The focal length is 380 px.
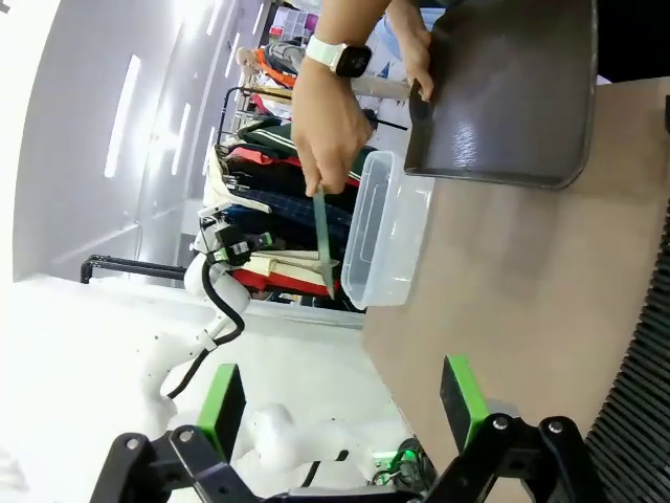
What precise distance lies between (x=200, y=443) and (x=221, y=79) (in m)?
7.531

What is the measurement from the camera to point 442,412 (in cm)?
56.8

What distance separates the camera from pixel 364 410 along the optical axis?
2108 mm

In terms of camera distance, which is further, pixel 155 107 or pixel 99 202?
pixel 155 107

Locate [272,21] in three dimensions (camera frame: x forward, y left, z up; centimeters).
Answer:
(715.1, 139.3, 529.9)

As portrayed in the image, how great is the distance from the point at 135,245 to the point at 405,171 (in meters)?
4.090

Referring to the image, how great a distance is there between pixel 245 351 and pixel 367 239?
1304 mm

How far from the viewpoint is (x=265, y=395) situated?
199.8 cm

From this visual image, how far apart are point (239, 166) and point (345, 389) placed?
53.34 inches

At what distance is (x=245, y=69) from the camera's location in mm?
3160

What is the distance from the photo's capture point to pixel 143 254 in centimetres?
424.9

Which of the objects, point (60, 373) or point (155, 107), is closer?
point (60, 373)

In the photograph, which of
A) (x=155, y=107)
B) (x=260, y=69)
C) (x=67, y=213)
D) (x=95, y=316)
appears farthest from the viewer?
(x=155, y=107)

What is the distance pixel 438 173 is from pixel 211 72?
6.375 metres

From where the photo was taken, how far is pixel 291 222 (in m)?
1.962

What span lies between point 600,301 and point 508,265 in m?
0.174

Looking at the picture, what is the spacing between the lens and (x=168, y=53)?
3508 mm

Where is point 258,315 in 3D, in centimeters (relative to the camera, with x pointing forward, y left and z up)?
(217.0, 45.4, -32.9)

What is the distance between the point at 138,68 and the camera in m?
2.833

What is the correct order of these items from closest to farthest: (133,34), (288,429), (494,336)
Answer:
(494,336), (288,429), (133,34)

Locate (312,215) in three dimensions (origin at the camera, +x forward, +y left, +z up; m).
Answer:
(1.892, 0.115, 0.225)

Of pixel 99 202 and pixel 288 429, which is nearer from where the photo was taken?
pixel 288 429

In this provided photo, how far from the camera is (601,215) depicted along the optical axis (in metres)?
0.324
